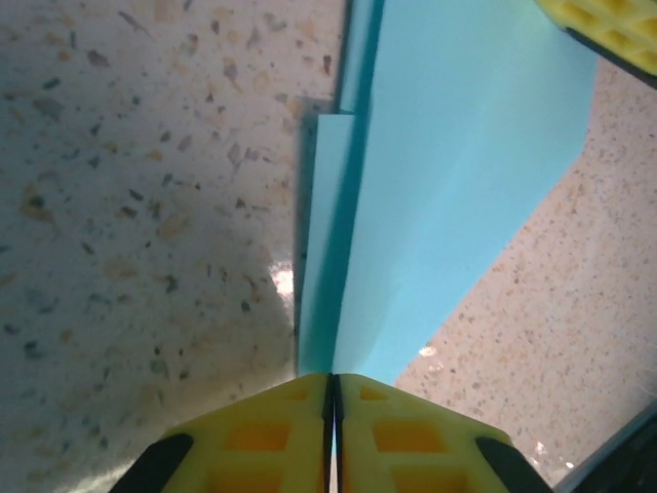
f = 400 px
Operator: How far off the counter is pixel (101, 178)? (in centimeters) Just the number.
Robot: 0.0
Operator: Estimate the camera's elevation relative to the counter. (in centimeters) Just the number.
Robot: 7.4
